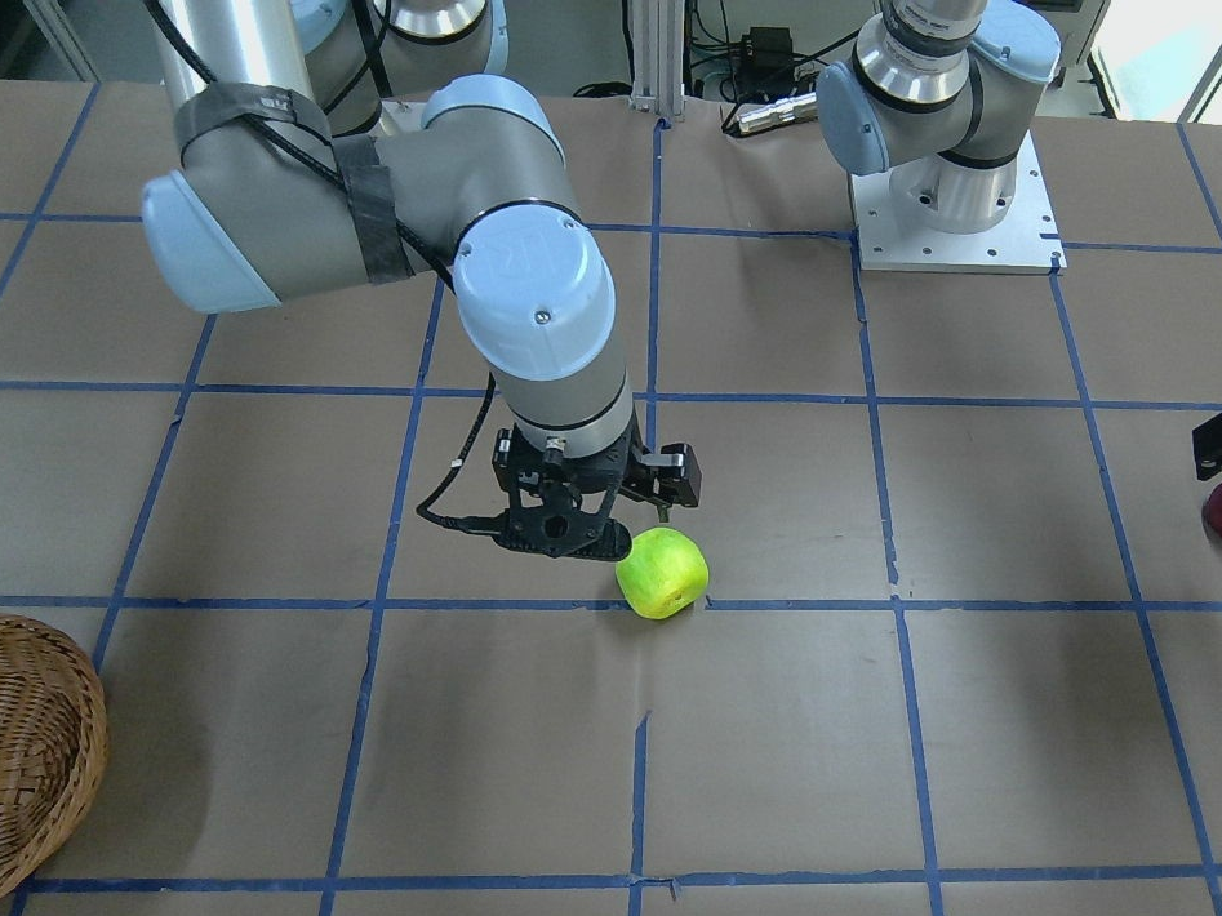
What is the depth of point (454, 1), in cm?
89.4
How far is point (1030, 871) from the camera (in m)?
0.749
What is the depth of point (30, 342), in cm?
97.1
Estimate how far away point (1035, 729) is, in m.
0.811
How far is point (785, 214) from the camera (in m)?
1.103
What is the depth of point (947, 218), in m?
1.085
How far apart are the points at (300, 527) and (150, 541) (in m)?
0.140
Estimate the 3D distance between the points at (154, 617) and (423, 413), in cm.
31.0
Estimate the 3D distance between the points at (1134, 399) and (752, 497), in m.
0.448
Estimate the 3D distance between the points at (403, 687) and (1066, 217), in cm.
94.4
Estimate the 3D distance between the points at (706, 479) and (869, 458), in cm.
17.3
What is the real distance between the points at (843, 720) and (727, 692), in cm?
10.7
